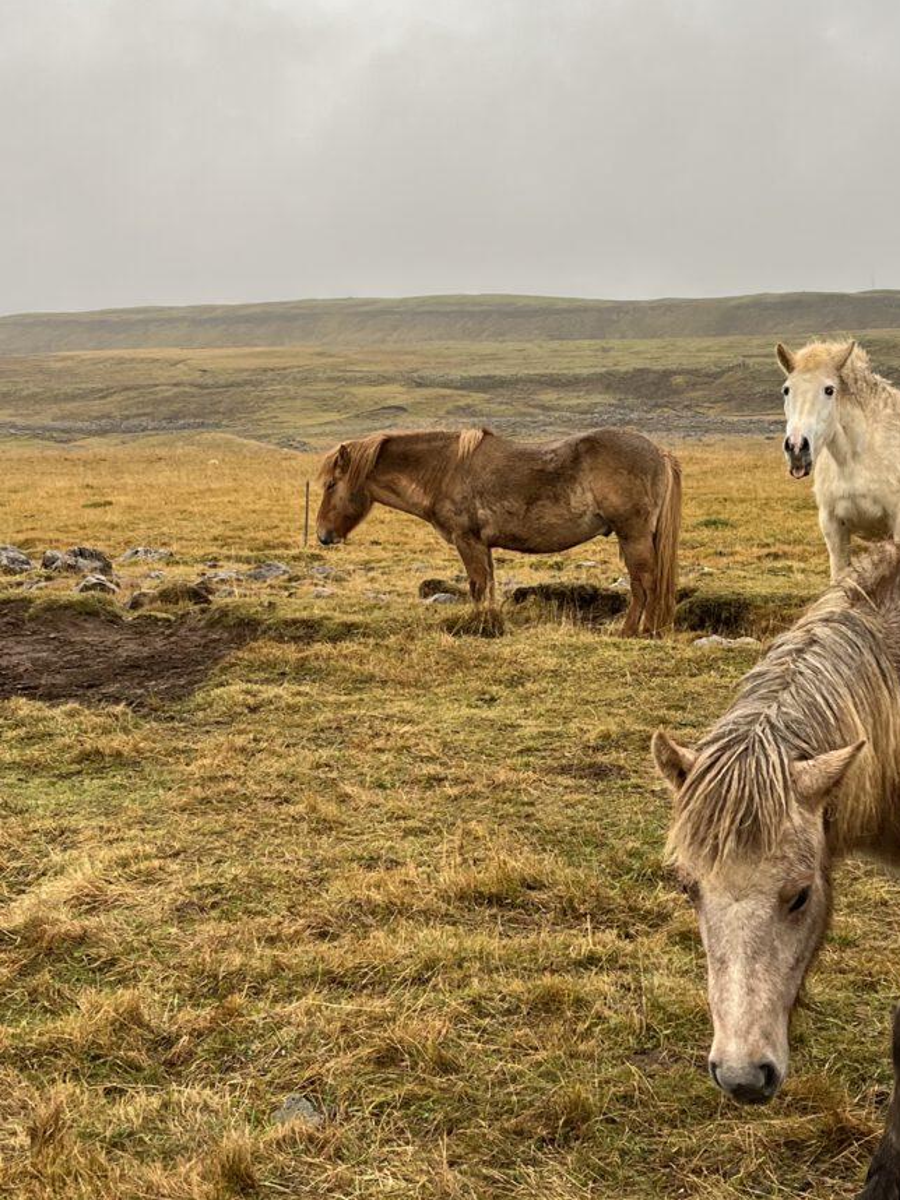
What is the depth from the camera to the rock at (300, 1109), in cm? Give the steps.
Edge pixels: (271, 1114), (323, 1114)
Physical span across the line of sight ≈ 18.2 cm
Span in the image = 323 − 271 = 52 px
Focal length ≈ 1150 px
Depth = focal length × physical span ÷ span in the image = 1150 × 18.2 ÷ 52 = 402.5 cm
